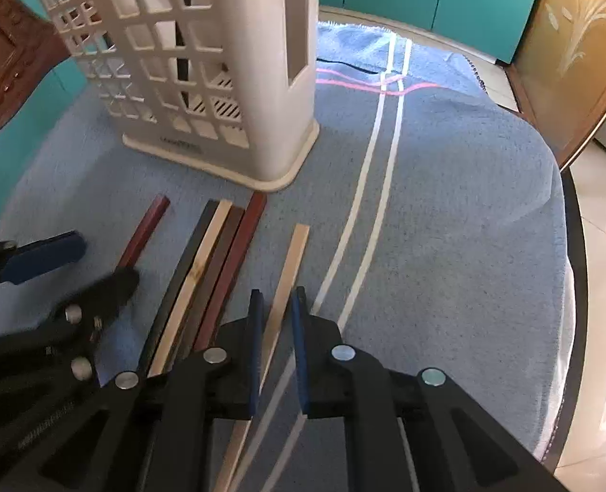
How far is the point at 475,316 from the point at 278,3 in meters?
0.150

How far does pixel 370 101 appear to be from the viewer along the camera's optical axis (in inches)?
6.88

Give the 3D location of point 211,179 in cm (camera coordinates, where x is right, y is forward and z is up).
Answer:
(-5.0, 15.5, 3.7)

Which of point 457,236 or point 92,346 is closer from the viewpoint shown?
point 92,346

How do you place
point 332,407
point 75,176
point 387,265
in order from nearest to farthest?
point 332,407, point 387,265, point 75,176

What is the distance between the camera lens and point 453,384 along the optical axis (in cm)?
6.7

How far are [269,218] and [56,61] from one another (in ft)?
0.727

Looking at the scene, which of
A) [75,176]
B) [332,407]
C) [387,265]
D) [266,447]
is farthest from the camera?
[75,176]

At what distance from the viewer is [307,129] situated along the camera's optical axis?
15.2cm

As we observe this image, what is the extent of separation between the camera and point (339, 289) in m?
0.129

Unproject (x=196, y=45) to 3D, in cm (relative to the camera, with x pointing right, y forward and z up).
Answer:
(-3.6, 7.9, 6.9)

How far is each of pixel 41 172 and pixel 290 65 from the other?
0.658 ft

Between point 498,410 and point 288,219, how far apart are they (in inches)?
5.66

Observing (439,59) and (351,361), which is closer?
(351,361)

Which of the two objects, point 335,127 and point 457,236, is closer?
point 457,236

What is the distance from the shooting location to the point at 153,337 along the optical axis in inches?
4.60

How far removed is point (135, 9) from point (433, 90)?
179mm

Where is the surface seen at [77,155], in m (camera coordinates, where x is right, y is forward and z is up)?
(-0.164, 0.161, 0.064)

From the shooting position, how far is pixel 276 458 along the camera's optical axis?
0.326 ft

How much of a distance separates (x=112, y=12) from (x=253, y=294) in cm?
13.1

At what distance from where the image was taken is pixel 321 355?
84 mm

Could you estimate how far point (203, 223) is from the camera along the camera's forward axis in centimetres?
14.1

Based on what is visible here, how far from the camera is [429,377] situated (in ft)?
0.230
